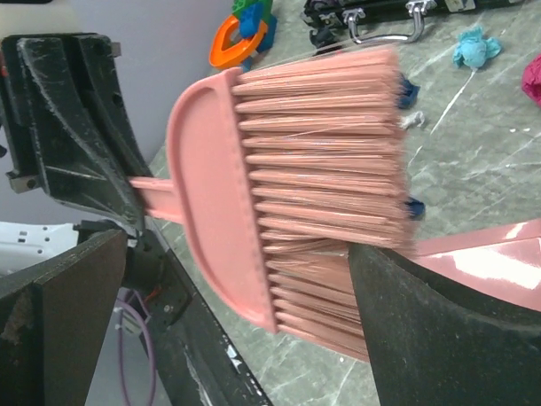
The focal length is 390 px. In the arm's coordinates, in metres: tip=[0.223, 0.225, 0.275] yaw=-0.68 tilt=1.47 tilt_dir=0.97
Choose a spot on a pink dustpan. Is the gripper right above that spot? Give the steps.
Pink dustpan: pixel (502, 260)
Going straight down, the gripper lands at: (267, 255)
Error right in the picture ≈ 0.056 m
Error up in the picture ≈ 0.058 m
Picture right, in the arm's axes = (cos(yaw), sin(yaw)) = (cos(-0.68), sin(-0.68)) = (0.778, -0.629)
Picture up, in the arm's axes = (-sin(yaw), cos(yaw)) = (0.629, 0.778)
Move = error right × picture right + error up × picture up = 0.056 × (0.778, -0.629) + 0.058 × (0.629, 0.778) = (0.080, 0.010) m
New position = tip + move = (0.223, 0.225) + (0.080, 0.010) = (0.303, 0.235) m
Distance to move = √(0.080² + 0.010²) = 0.081 m
Lined up (within 0.02 m)? 0.081 ≥ 0.02, so no
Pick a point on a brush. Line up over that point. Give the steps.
Brush: pixel (283, 188)
Going straight down, the gripper lands at: (267, 255)
Error right in the picture ≈ 0.021 m
Error up in the picture ≈ 0.017 m
Picture right, in the arm's axes = (cos(yaw), sin(yaw)) = (cos(-0.68), sin(-0.68)) = (0.778, -0.629)
Picture up, in the arm's axes = (-sin(yaw), cos(yaw)) = (0.629, 0.778)
Move = error right × picture right + error up × picture up = 0.021 × (0.778, -0.629) + 0.017 × (0.629, 0.778) = (0.027, 0.000) m
New position = tip + move = (0.223, 0.225) + (0.027, 0.000) = (0.250, 0.225) m
Distance to move = √(0.027² + 0.000²) = 0.027 m
Lined up before moving (within 0.02 m)? 0.027 ≥ 0.02, so no
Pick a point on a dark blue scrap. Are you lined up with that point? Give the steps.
Dark blue scrap: pixel (408, 95)
Going straight down, the gripper lands at: (267, 255)
Error right in the picture ≈ 0.026 m
Error up in the picture ≈ 0.262 m
Picture right, in the arm's axes = (cos(yaw), sin(yaw)) = (cos(-0.68), sin(-0.68)) = (0.778, -0.629)
Picture up, in the arm's axes = (-sin(yaw), cos(yaw)) = (0.629, 0.778)
Move = error right × picture right + error up × picture up = 0.026 × (0.778, -0.629) + 0.262 × (0.629, 0.778) = (0.185, 0.187) m
New position = tip + move = (0.223, 0.225) + (0.185, 0.187) = (0.408, 0.412) m
Distance to move = √(0.185² + 0.187²) = 0.263 m
Lined up (within 0.02 m)? 0.263 ≥ 0.02, so no
